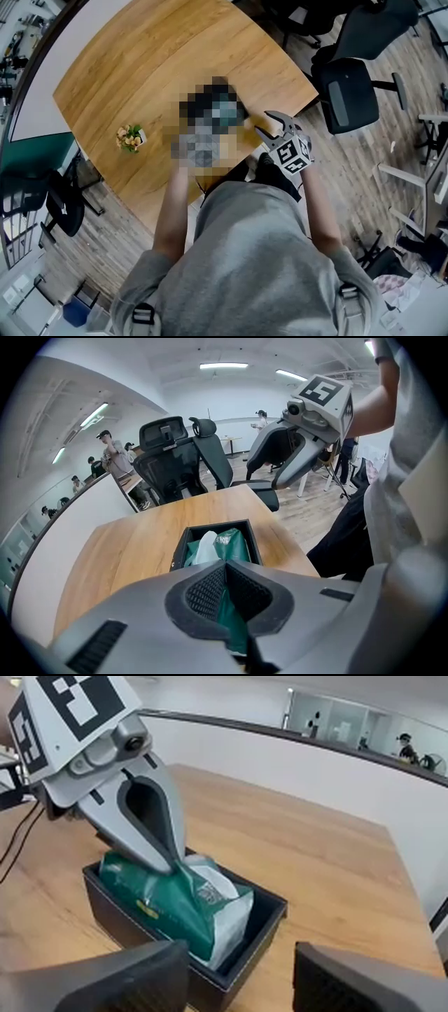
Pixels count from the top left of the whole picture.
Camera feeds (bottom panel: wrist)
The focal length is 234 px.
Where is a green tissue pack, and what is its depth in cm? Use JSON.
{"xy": [168, 900], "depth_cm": 19.7}
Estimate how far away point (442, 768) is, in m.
4.848
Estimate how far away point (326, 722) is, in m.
5.633
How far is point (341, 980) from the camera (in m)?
0.063
